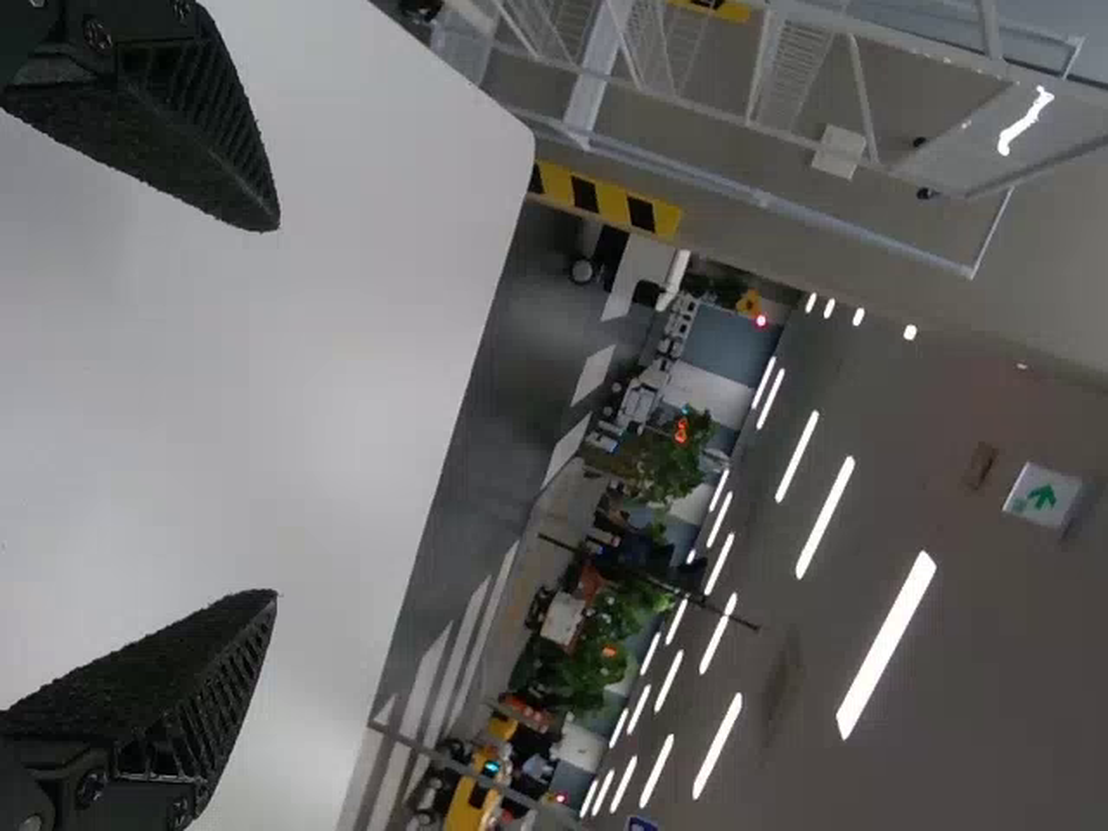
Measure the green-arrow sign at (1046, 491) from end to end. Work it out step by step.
Actual size ≈ 23.6 cm
Edges: (1032, 524), (1055, 472)
Size in pixels = √((1055 - 1032)² + (524 - 472)²) = 57 px
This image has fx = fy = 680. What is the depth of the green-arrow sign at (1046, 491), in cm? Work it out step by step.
Distance from the camera = focal length · actual size / size in pixels = 680 · 23.6 / 57 = 281.5 cm
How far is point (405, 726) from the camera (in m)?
5.05
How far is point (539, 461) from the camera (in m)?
6.43
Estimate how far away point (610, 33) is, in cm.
173.7
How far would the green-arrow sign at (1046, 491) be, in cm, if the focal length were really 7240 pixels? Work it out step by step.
Distance from the camera = focal length · actual size / size in pixels = 7240 · 23.6 / 57 = 2997.6 cm
